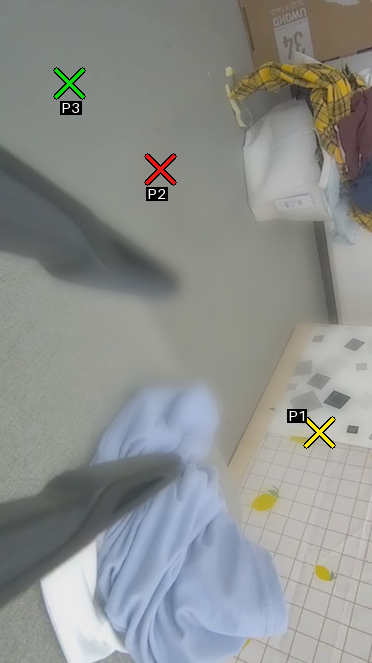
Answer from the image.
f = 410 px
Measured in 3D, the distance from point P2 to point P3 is 0.285 m.
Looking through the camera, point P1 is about 1.218 m away.
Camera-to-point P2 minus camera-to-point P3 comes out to 0.224 m.
